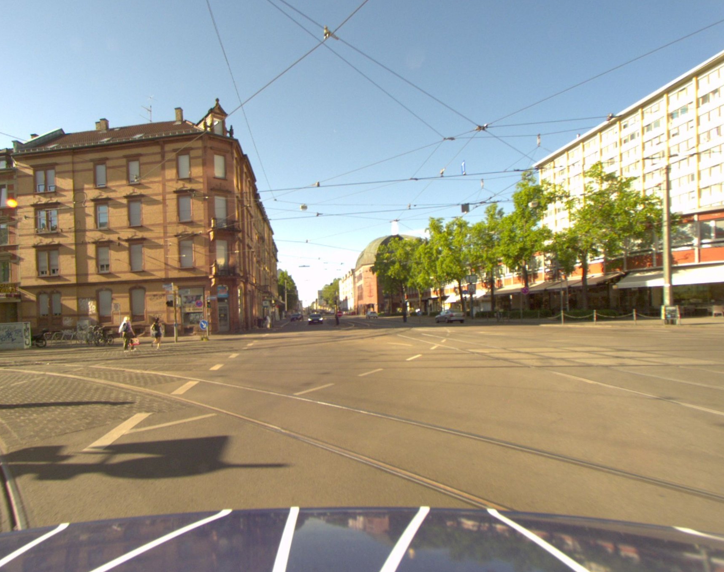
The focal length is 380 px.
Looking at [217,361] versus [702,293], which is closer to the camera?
[217,361]

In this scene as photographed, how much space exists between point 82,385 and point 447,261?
55.4m

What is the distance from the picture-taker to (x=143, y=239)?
3017 centimetres

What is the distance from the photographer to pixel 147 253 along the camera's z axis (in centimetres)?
3014

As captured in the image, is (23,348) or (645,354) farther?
(23,348)

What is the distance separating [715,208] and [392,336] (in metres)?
32.6

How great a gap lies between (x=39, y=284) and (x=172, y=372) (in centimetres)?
3012

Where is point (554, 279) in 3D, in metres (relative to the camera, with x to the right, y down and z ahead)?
(19.04, -0.40, 43.97)

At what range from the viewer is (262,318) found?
4208cm

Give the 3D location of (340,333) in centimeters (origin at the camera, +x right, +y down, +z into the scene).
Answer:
(-93, 171, 1368)

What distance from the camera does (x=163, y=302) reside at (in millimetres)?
29935

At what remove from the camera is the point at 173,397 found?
23.1ft

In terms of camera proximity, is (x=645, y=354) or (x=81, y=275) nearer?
(x=645, y=354)

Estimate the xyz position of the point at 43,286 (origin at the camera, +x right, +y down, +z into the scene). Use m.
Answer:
(-28.31, -0.09, 29.66)

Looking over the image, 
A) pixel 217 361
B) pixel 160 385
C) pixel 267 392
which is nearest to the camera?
pixel 267 392

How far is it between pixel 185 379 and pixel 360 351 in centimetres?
450

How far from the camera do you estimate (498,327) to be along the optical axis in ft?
53.8

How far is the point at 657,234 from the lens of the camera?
3575cm

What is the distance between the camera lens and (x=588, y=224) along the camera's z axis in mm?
36548

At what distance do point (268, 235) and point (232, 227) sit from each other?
1164 inches

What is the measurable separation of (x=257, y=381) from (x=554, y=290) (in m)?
49.3

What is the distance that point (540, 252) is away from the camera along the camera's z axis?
50.5 metres

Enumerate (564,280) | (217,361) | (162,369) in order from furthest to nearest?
1. (564,280)
2. (217,361)
3. (162,369)
